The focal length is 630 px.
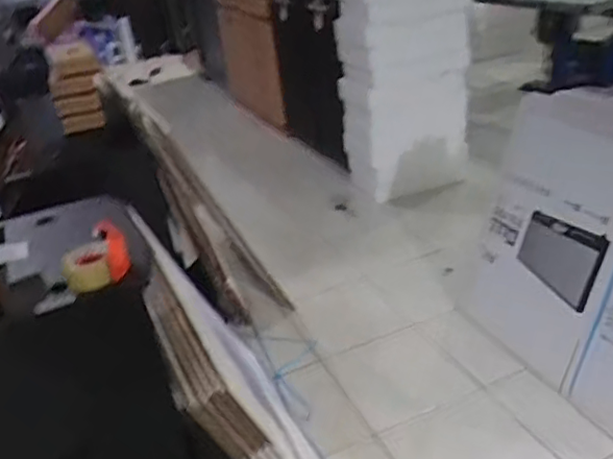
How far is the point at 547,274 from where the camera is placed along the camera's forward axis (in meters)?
1.93

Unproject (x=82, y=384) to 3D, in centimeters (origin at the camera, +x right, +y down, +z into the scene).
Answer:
(-45.7, 31.7, 128.6)

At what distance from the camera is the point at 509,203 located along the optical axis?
2.09m

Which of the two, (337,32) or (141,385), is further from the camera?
(337,32)

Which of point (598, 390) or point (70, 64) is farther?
point (70, 64)

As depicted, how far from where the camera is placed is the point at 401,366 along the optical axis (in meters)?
1.98

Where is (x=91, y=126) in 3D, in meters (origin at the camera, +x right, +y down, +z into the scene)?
(-0.690, -0.329, 2.016)

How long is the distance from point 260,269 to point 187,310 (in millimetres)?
961

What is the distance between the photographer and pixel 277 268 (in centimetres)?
289.4

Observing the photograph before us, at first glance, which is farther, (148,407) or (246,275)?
(246,275)

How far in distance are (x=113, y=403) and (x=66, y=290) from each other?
28.7cm

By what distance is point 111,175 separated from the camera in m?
2.07

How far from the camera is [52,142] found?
2.02 meters

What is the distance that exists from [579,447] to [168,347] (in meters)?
1.21

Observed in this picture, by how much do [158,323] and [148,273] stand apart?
0.355ft

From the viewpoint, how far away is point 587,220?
71.99 inches

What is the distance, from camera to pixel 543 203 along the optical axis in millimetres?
1971

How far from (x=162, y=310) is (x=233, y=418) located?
10.92 inches

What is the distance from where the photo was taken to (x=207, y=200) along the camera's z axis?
2003 millimetres

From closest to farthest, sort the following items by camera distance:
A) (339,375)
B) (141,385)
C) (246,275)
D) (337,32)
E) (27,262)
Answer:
1. (27,262)
2. (141,385)
3. (339,375)
4. (246,275)
5. (337,32)

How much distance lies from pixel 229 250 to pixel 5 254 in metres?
1.01

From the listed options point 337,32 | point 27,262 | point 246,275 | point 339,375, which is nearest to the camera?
point 27,262

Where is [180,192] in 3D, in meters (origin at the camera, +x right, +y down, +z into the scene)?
(-0.398, -0.117, 1.993)
